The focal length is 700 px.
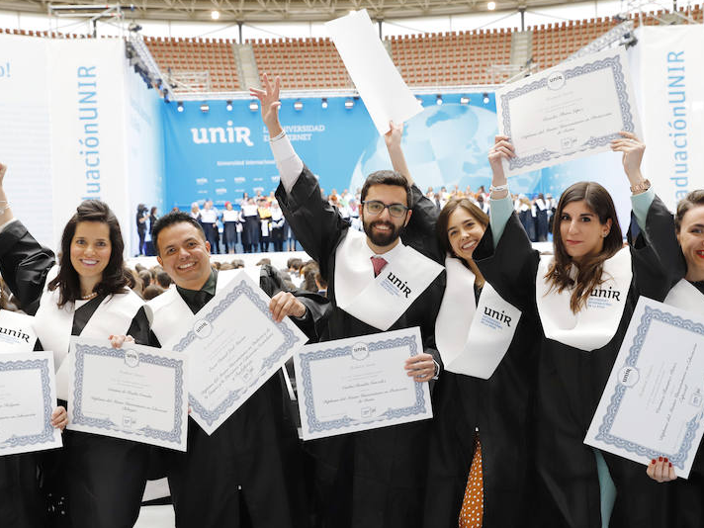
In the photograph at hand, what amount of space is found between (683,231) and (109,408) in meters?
2.09

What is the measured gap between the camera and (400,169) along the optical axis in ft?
9.63

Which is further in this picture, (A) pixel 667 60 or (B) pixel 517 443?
(A) pixel 667 60

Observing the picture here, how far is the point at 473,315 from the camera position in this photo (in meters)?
2.57

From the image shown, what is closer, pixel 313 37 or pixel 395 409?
pixel 395 409

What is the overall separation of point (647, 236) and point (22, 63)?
38.6 feet

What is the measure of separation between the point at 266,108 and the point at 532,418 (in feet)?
5.09

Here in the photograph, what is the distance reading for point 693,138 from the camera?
1207cm

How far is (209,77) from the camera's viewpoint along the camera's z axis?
1868 centimetres

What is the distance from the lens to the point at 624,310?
2.35 meters

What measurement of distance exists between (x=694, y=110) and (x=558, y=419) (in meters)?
11.4

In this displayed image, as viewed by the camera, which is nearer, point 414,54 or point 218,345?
point 218,345

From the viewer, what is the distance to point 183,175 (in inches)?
718

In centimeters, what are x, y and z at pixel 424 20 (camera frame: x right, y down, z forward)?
(236, -793, 2271)

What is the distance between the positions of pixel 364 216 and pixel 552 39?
2082 centimetres

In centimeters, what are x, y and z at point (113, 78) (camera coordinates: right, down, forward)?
(-389, -302, 1122)

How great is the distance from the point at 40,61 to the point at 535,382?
11546 mm

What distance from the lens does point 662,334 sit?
2235mm

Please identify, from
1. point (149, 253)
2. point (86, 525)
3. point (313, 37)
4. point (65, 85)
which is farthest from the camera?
point (313, 37)

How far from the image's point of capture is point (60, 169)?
1127cm

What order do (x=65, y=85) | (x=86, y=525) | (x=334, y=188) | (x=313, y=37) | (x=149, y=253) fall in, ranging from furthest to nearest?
(x=313, y=37)
(x=334, y=188)
(x=149, y=253)
(x=65, y=85)
(x=86, y=525)

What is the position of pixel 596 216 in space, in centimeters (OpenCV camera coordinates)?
(83, -16, 238)

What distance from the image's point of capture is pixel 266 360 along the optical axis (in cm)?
247
